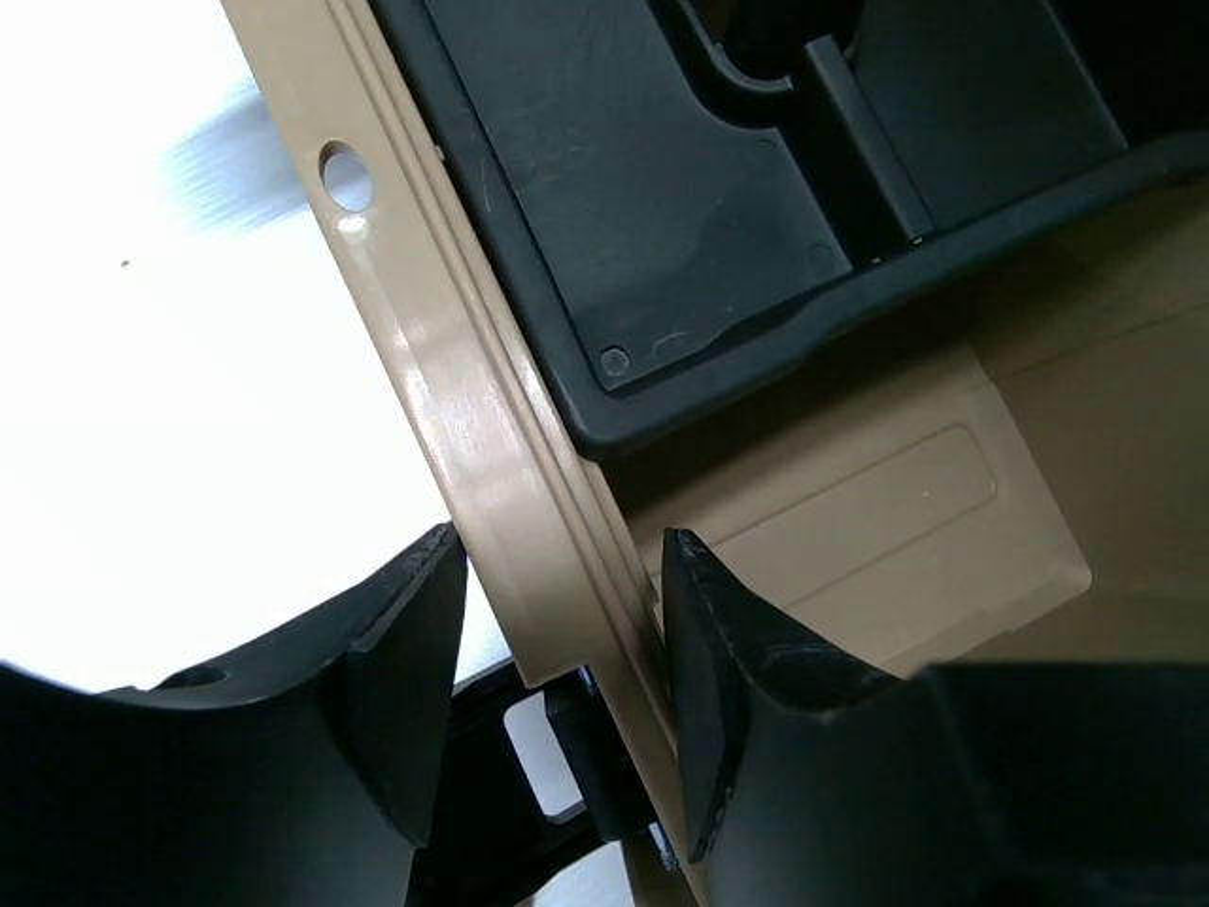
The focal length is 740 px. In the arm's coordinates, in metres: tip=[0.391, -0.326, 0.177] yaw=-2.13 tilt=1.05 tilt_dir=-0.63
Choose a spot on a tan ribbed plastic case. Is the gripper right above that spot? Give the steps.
Tan ribbed plastic case: at (975, 482)
Going straight down, the gripper lands at: (563, 544)
Error right in the image ~ 0.163 m
Error up in the image ~ 0.028 m
Image right, in the arm's axes = (cos(yaw), sin(yaw)) = (cos(-2.13), sin(-2.13)) = (-0.531, -0.848)
Image up, in the arm's axes = (-sin(yaw), cos(yaw)) = (0.848, -0.531)
Move = error right * image right + error up * image up = 0.163 * (-0.531, -0.848) + 0.028 * (0.848, -0.531) = (-0.063, -0.153) m
Goal = tip + move = (0.391, -0.326) + (-0.063, -0.153) = (0.328, -0.479) m
Distance to move = sqrt((-0.063)**2 + (-0.153)**2) = 0.165 m
Lined up (within 0.02 m)? 0.165 >= 0.02, so no
